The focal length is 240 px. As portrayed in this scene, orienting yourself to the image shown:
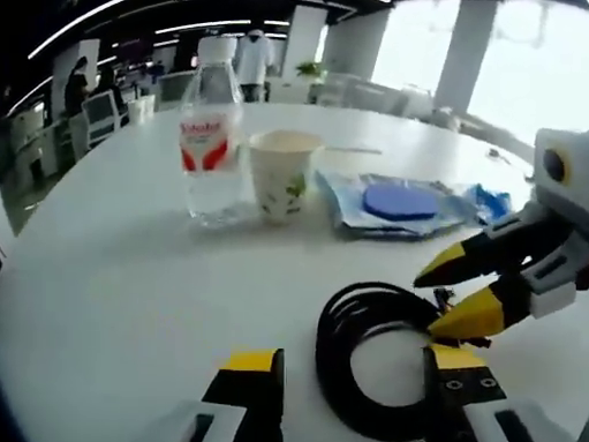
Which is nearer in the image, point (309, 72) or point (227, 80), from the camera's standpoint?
point (227, 80)

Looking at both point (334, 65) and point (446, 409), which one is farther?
point (334, 65)

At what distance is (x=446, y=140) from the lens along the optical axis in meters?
0.808

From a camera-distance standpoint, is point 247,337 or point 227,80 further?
point 227,80

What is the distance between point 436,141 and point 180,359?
2.986 feet

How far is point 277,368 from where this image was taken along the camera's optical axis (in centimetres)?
9.0

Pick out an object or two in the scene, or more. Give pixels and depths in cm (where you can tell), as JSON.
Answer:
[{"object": "clear water bottle", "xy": [210, 134]}, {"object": "blue wipes pack", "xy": [398, 203], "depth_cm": 28.2}, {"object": "white round table", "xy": [104, 284]}, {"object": "paper cup", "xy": [282, 174], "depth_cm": 21.0}, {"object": "coiled black cable", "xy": [360, 367]}]

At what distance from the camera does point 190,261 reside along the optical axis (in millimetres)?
200

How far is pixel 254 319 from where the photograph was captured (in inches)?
6.25

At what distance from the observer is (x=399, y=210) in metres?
0.268

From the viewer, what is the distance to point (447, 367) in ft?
0.234

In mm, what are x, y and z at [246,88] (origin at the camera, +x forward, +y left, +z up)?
(2470, 618, 1500)

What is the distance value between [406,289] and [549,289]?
0.405ft

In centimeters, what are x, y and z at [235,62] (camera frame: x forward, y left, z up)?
(218.2, 71.8, 168.0)

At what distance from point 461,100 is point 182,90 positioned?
293.1 cm

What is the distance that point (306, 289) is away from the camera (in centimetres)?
18.3

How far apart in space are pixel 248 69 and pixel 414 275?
2.787m

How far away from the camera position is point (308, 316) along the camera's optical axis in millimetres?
162
